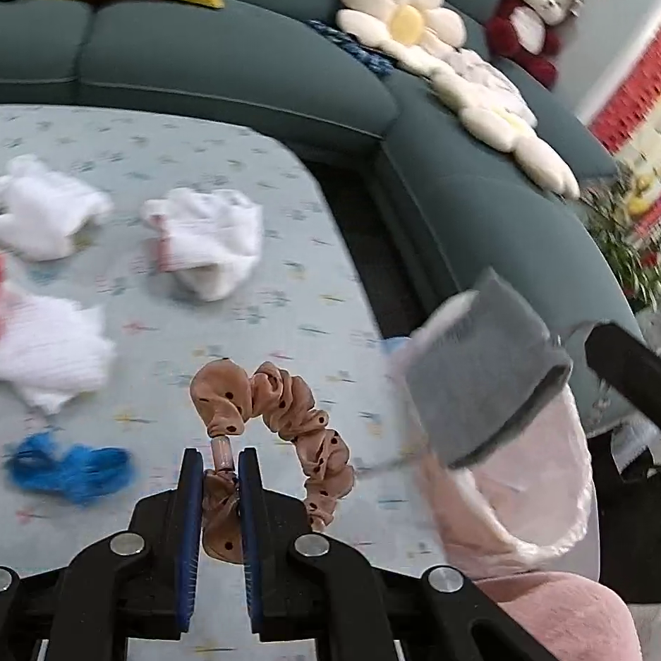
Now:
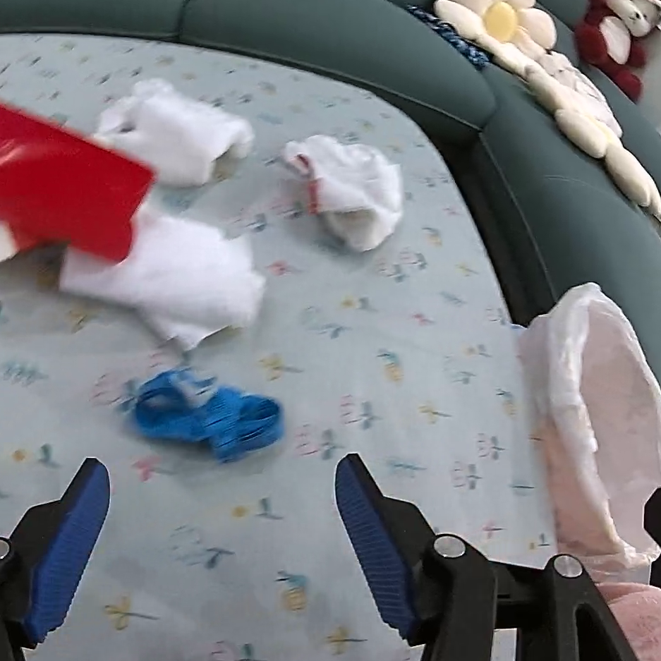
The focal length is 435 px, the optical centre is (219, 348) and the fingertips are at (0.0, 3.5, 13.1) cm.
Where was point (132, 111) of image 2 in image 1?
[4, 192]
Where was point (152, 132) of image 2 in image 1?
[19, 215]
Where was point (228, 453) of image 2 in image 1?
[83, 499]
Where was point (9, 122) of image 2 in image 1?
out of view
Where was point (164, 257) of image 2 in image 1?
[25, 336]
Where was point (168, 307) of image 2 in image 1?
[31, 380]
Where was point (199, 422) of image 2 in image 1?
[57, 476]
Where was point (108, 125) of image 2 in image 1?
out of view
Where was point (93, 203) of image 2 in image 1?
out of view
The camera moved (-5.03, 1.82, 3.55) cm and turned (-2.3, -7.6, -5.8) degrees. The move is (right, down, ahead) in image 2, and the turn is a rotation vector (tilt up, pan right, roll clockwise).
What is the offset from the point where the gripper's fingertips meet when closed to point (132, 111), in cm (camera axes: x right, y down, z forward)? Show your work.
Same point in image 1: (4, 192)
Lens distortion: too large to triangulate
Depth ~ 25.0 cm
Right of the camera ~ -5.7 cm
Down from the camera ~ -15.5 cm
From the fingertips = (right, down, depth) - fingertips = (-5.7, -15.5, 25.0) - (0.0, 3.5, 13.1) = (-5.7, -19.0, 11.9) cm
Between the fingers? no
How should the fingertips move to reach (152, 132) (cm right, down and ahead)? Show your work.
Same point in image 1: (19, 215)
Lens distortion: too large to triangulate
Depth ~ 24.6 cm
Right of the camera ~ -4.2 cm
Down from the camera ~ -13.4 cm
From the fingertips = (right, down, depth) - fingertips = (-4.2, -13.4, 24.6) - (0.0, 3.5, 13.1) = (-4.2, -16.9, 11.5) cm
Between the fingers? no
